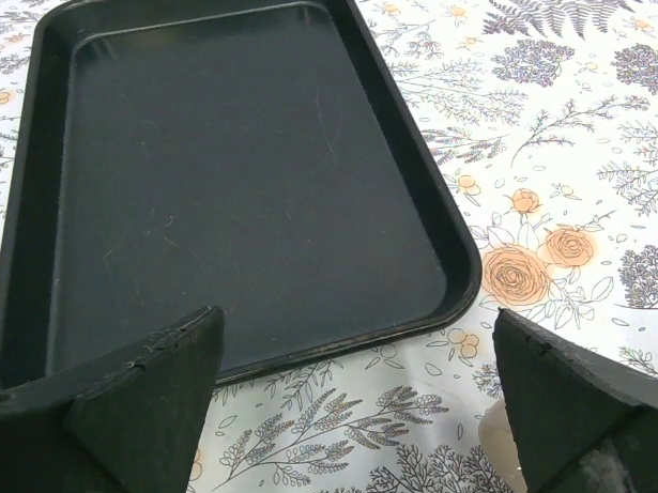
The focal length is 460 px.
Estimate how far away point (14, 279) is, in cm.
23.3
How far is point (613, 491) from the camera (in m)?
0.08
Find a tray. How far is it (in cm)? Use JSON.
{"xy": [228, 182], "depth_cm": 29.4}
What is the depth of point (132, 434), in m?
0.09
